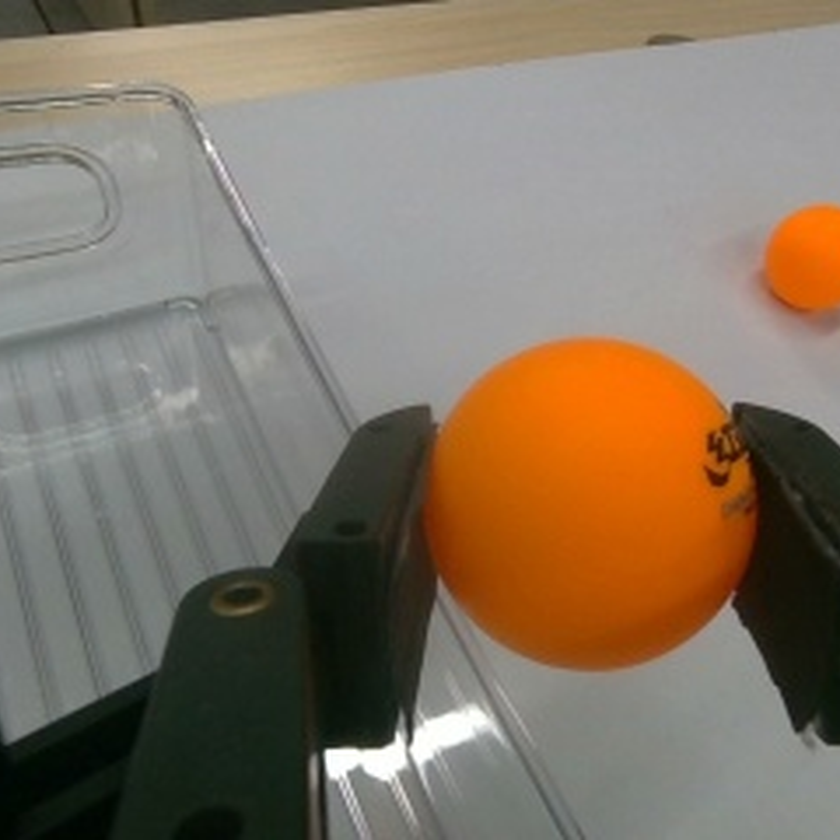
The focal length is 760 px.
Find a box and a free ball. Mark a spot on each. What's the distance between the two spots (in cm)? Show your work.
Box: at (29, 435), depth: about 20.7 cm
Free ball: at (817, 257), depth: about 28.2 cm
Difference in the image plane: about 25.5 cm
Depth difference = 28.2 - 20.7 = 7.5 cm
Total distance = sqrt(difference in the image plane^2 + depth difference^2) = sqrt(25.5^2 + 7.5^2) = 26.6 cm
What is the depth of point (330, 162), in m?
0.302
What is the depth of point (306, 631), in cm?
6.5
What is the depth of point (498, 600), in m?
0.076
